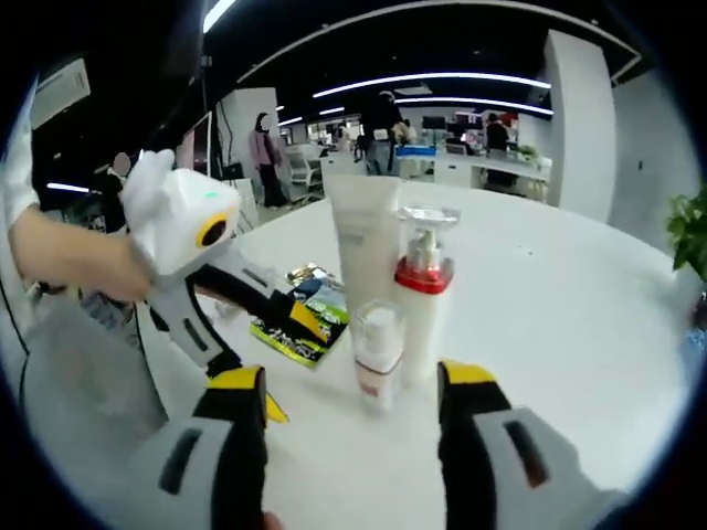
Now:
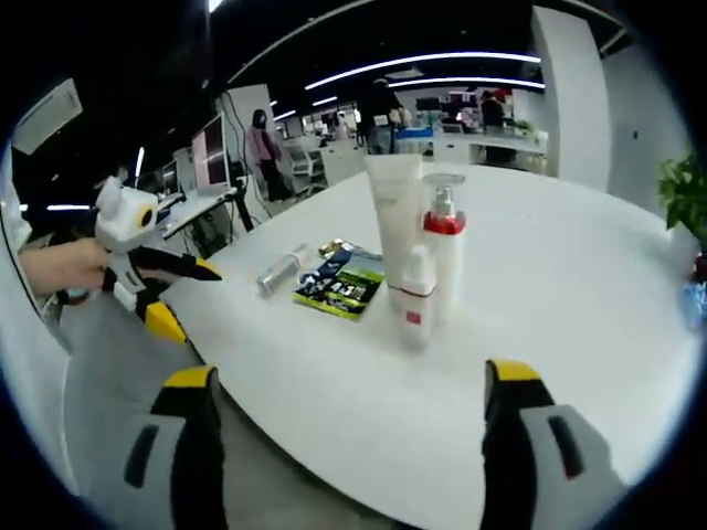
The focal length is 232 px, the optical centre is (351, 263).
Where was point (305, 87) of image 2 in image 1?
[313, 95]
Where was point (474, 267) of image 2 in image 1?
[461, 314]
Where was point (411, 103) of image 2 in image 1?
[417, 120]
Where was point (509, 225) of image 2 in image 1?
[507, 262]
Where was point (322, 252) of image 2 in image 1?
[291, 277]
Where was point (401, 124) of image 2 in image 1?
[405, 140]
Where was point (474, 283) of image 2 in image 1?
[458, 334]
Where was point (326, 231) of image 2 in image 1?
[303, 252]
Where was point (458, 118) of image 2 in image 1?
[463, 139]
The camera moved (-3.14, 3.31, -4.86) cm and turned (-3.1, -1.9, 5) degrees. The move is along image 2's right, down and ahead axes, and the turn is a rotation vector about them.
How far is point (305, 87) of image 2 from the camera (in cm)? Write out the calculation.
Match in image 1: (313, 95)
Lens distortion: too large to triangulate
Depth by eye ≈ 412.0 cm
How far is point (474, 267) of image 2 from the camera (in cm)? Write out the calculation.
Match in image 1: (461, 314)
Lens distortion: too large to triangulate
Depth by eye ≈ 32.6 cm
